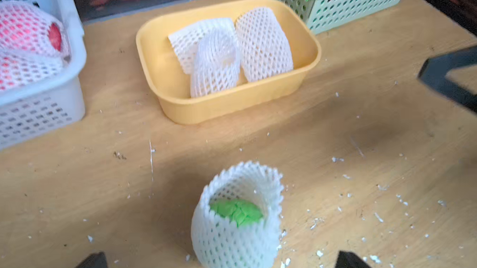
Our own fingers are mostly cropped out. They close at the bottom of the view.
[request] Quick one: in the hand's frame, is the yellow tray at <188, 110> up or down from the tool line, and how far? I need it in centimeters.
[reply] 2.6 down
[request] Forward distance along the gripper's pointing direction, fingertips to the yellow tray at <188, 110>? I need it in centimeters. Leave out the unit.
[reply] 21.4
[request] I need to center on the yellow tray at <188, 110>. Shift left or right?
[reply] left
